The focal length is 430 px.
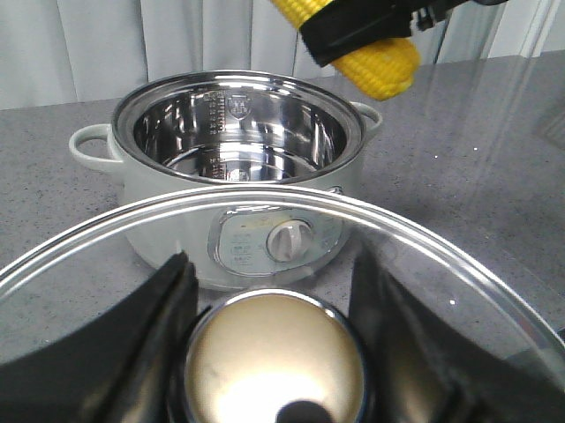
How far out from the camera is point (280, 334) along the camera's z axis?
3.78 inches

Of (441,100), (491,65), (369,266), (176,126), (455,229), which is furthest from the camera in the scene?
(491,65)

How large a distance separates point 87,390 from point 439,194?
0.561 meters

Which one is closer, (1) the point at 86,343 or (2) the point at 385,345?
(1) the point at 86,343

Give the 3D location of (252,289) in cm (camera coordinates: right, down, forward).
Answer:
(-0.8, 2.4, 10.9)

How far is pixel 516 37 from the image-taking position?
1.113m

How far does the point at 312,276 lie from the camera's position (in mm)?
426

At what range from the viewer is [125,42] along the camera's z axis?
2.269ft

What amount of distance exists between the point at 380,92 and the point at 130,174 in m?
0.208

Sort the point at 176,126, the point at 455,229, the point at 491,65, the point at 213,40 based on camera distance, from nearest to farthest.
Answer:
the point at 176,126, the point at 455,229, the point at 213,40, the point at 491,65

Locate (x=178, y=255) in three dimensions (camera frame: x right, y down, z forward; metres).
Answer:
(-0.028, 0.017, 0.116)

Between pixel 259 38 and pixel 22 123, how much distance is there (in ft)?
1.359

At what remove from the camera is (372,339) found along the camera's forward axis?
0.100 m

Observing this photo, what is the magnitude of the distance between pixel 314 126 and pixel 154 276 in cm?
39.5

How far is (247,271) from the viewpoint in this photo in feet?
1.107

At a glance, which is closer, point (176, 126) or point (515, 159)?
point (176, 126)

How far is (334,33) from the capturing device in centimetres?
29.9

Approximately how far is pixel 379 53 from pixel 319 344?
256mm

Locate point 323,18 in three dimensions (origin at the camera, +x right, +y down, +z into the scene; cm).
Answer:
(2.8, -11.9, 29.8)

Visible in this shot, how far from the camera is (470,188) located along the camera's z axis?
1.934 ft

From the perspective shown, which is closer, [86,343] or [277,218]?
[86,343]

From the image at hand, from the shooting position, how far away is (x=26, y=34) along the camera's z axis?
628 mm

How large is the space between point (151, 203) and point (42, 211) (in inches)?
14.67
